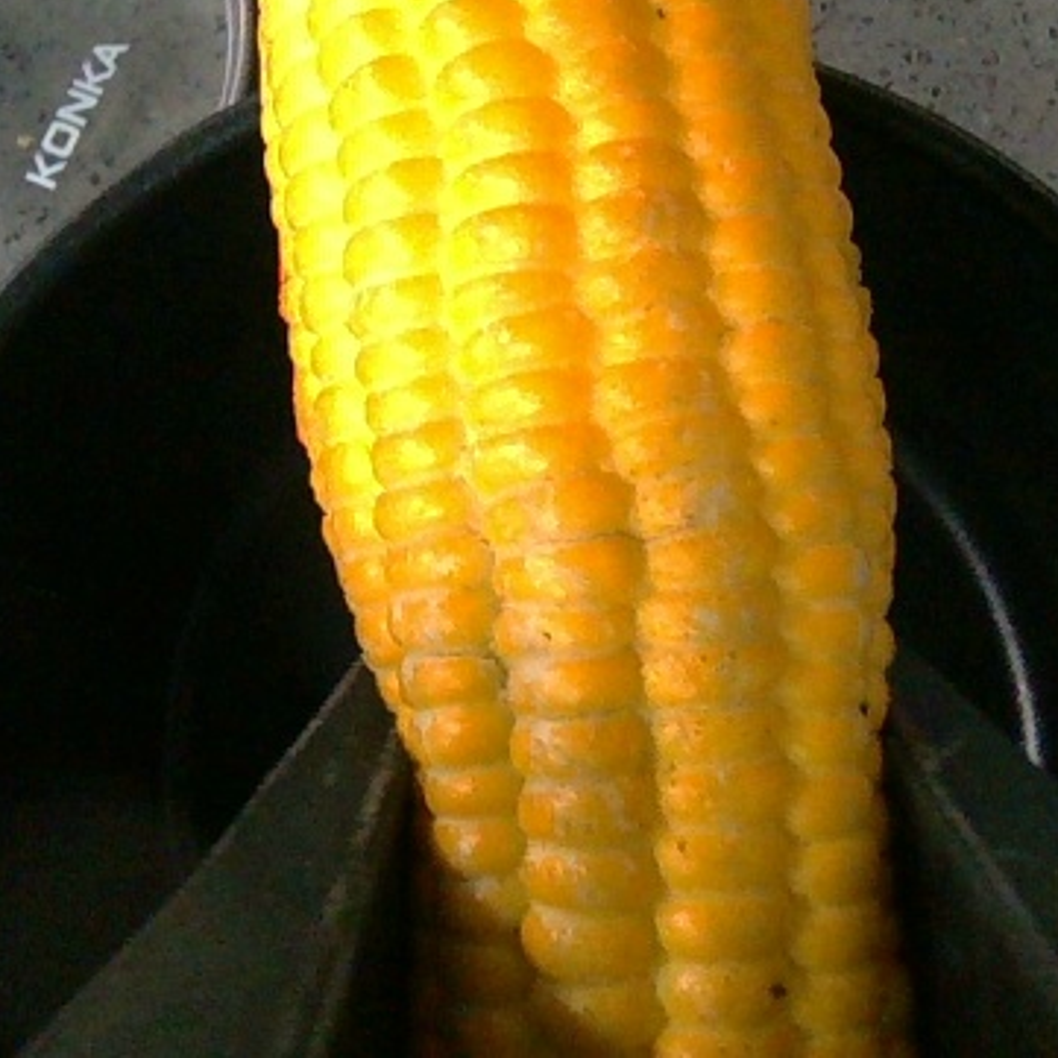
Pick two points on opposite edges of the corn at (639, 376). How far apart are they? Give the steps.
True size ≈ 4.2 cm
Edge pixels: (299, 427), (870, 343)
Size in pixels = sqrt((870 - 299)^2 + (427 - 343)^2) = 577 px
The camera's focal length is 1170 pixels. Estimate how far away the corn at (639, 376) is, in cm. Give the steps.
Distance = focal length * true size / size in pixels = 1170 * 4.2 / 577 = 8.5 cm
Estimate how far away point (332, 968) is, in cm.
6.2
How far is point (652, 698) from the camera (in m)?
0.073
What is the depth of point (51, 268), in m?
0.141
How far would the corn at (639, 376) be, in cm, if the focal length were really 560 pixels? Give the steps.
Distance = focal length * true size / size in pixels = 560 * 4.2 / 577 = 4.1 cm
